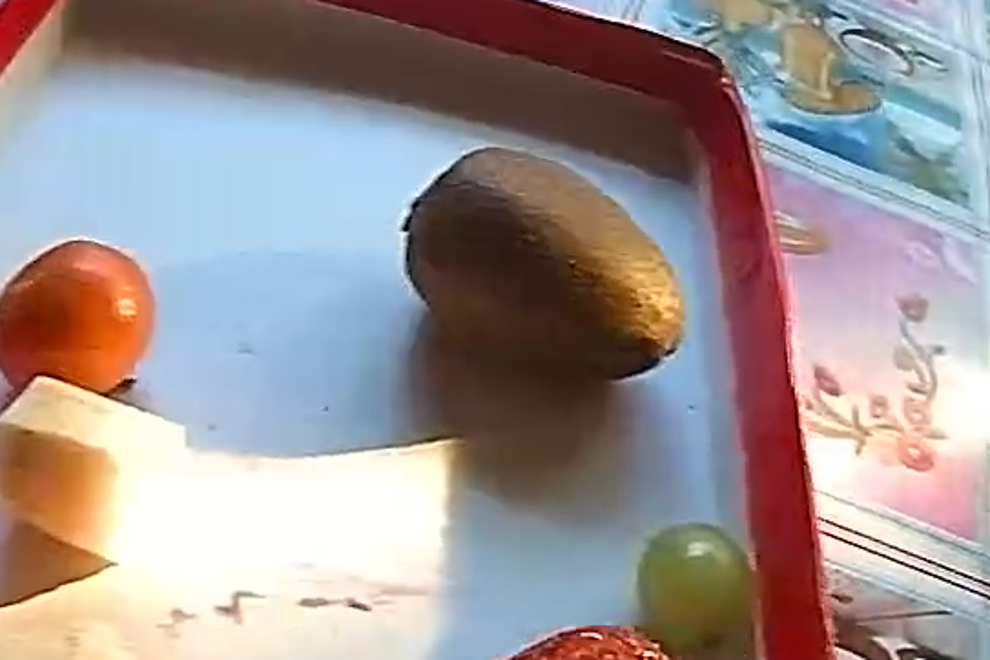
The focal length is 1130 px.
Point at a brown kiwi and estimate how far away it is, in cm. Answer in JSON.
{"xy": [544, 288], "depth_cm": 22.4}
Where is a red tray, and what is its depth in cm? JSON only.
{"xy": [777, 365], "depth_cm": 23.8}
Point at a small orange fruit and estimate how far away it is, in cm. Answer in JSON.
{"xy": [70, 310], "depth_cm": 19.3}
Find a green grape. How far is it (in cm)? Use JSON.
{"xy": [695, 584], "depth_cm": 20.3}
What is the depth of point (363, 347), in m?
0.242
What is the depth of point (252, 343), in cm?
23.4
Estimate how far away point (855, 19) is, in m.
0.432
